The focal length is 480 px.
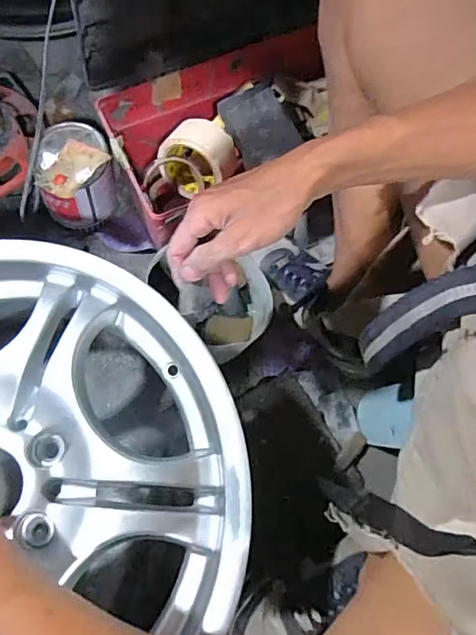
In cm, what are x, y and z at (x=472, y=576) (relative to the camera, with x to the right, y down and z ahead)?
(14.1, 15.9, 33.8)

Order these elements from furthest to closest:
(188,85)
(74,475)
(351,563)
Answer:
(188,85) → (351,563) → (74,475)

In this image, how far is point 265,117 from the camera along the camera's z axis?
644mm

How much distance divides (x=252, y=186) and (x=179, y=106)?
0.367 m

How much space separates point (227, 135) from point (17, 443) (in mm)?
446

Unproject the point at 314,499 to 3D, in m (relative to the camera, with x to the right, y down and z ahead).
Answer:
(0.086, 0.216, 0.620)

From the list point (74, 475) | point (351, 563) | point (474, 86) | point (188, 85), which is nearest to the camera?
point (474, 86)

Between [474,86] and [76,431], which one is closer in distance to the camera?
[474,86]

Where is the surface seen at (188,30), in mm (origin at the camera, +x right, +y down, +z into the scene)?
(-64, -367, 593)

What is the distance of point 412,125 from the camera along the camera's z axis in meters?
0.356

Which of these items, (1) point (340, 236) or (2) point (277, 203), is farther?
(1) point (340, 236)

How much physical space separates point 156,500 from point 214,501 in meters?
0.054

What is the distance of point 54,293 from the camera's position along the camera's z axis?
0.483m

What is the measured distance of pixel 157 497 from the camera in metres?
0.449

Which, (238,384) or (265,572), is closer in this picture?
(265,572)

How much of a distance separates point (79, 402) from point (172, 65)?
1.516 ft

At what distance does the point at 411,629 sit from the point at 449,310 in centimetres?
21.1

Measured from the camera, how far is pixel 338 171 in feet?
1.205

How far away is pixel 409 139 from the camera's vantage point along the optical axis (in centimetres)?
36.0

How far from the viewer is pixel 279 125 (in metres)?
0.655

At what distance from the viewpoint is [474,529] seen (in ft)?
1.177

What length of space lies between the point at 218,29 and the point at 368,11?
26.9cm

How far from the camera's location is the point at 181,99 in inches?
25.81
